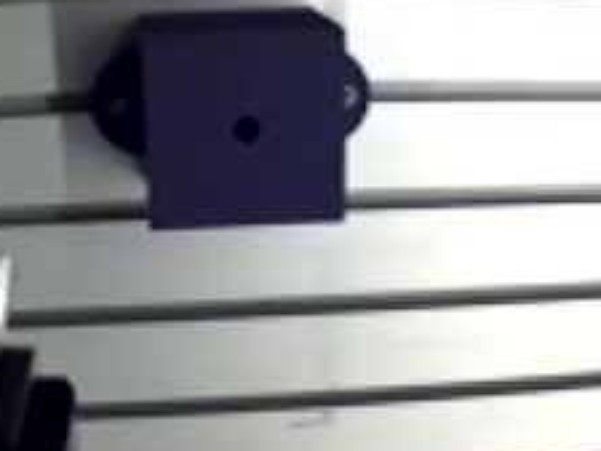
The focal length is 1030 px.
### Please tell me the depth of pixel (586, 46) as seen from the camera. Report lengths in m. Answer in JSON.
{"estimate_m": 0.459}

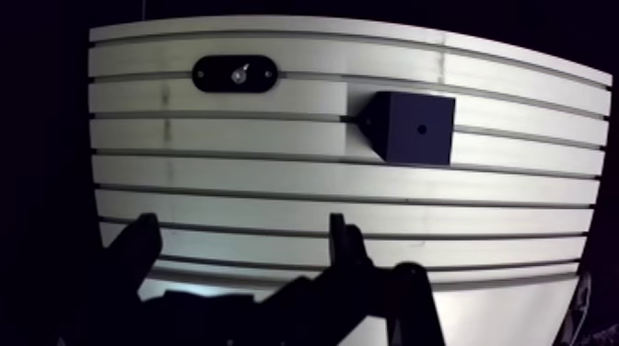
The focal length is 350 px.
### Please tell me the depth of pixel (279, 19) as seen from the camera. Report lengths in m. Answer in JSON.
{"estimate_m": 0.391}

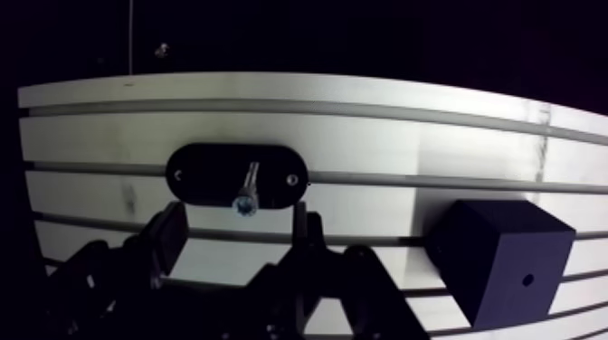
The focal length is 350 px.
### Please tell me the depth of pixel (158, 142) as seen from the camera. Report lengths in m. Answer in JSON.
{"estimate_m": 0.247}

